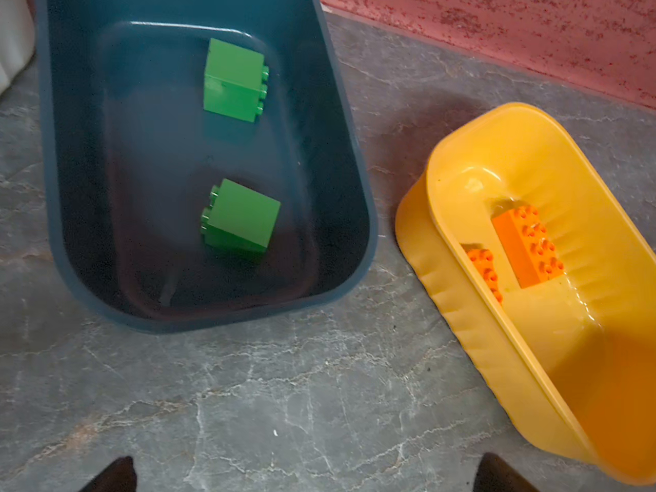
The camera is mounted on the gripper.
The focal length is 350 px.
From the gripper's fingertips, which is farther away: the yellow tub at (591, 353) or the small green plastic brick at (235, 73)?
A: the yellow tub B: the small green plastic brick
A: the yellow tub
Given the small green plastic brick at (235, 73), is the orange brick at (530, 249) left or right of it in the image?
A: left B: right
B: right
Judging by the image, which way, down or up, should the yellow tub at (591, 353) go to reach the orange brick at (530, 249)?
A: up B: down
A: up
